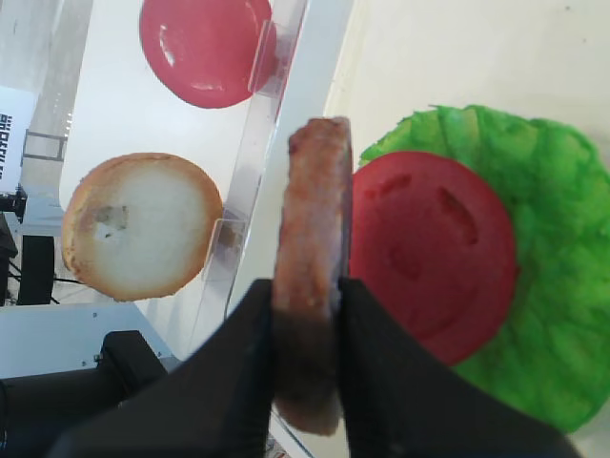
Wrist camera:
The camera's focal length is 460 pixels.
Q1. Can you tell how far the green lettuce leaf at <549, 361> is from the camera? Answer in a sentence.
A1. From the lens, the green lettuce leaf at <549, 361> is about 14 cm away.

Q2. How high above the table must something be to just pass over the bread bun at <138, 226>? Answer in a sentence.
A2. Measured up from the table, the highest point of the bread bun at <138, 226> is at 10 cm.

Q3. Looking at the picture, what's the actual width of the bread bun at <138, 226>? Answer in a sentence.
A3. The true width of the bread bun at <138, 226> is 9 cm.

